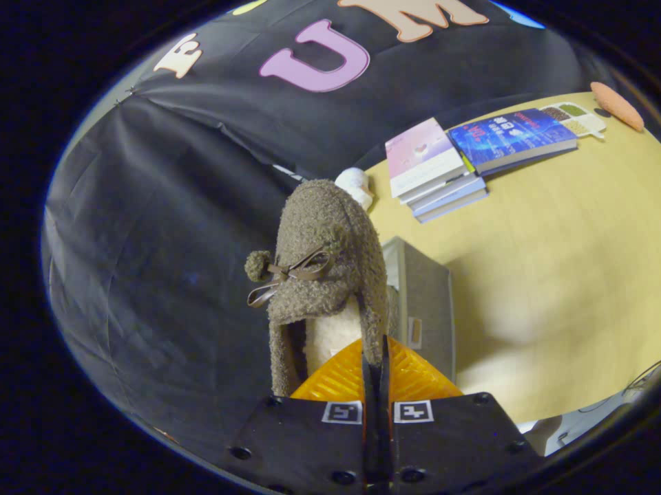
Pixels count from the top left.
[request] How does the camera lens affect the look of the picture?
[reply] The wide fisheye view curves the scene and leaves the corners black.
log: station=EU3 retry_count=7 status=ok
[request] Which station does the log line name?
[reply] EU3
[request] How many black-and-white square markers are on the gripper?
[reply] There are two square markers on the gripper.
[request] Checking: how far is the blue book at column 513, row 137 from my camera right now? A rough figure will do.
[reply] ~284 mm
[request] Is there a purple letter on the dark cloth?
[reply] Yes, there is.
